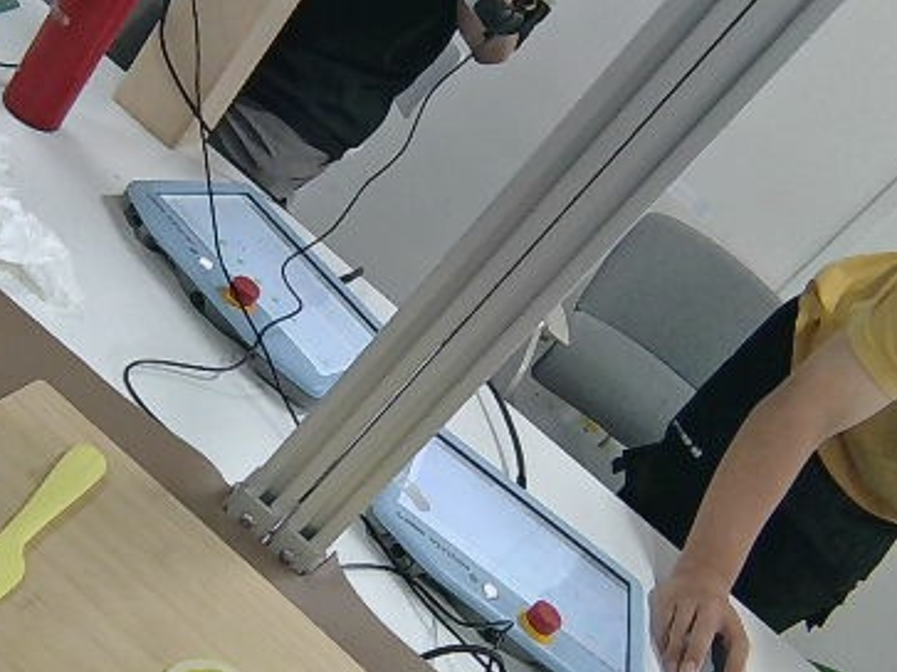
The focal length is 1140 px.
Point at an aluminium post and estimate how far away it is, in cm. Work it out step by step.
Position in the image: (594, 174)
Edges: (574, 110), (661, 191)
Size in the image = sqrt((661 - 574)^2 + (191 - 110)^2) = 119 px
Real size ≈ 5.7 cm
Distance = focal length * real size / size in the image = 1140 * 5.7 / 119 = 54.6 cm
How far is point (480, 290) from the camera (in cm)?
59.0
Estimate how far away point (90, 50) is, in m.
1.106
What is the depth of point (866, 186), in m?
2.288
